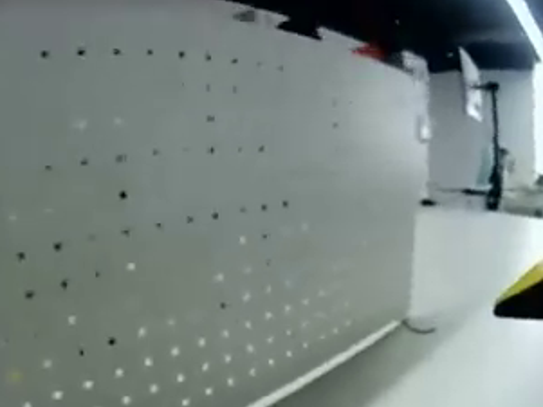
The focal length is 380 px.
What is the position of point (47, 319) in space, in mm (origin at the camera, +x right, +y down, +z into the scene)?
(-150, 69, 215)

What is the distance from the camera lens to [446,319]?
1.776 ft

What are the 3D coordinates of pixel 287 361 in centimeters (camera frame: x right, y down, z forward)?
(1.7, 16.4, 37.7)

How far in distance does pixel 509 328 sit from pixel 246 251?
44.3 cm

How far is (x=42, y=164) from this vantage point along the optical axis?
0.699ft

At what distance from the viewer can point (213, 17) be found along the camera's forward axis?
0.956 feet

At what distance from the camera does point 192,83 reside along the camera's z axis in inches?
11.17

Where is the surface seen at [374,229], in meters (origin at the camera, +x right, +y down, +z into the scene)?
(0.127, 0.030, 0.463)

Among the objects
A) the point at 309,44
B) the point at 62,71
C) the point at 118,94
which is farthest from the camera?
the point at 309,44

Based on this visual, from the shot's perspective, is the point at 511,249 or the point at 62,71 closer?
the point at 62,71

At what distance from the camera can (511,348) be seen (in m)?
0.429

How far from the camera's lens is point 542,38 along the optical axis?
328.1 centimetres

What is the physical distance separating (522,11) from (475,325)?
3.759m

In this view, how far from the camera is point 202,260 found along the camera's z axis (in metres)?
0.300

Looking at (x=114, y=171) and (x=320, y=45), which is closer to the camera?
(x=114, y=171)

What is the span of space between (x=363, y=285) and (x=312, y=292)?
97mm

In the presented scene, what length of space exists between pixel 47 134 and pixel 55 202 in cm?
4.5

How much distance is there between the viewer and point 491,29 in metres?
3.761

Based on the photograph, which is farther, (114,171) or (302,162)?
(302,162)

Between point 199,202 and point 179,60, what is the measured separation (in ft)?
0.372

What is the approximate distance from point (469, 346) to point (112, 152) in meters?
0.485

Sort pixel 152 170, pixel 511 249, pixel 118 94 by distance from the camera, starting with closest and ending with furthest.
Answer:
pixel 118 94 → pixel 152 170 → pixel 511 249

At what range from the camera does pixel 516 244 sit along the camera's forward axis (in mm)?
1058
